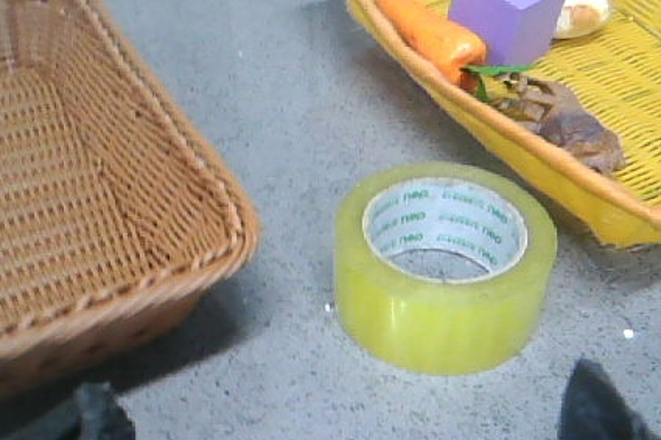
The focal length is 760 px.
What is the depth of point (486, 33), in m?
0.550
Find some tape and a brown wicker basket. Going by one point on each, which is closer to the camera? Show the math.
Tape: at (423, 322), depth: about 34.5 cm
Brown wicker basket: at (55, 216), depth: about 42.3 cm
Comparison: 34.5 < 42.3
Closer: tape
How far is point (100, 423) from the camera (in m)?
0.095
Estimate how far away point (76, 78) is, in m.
0.485
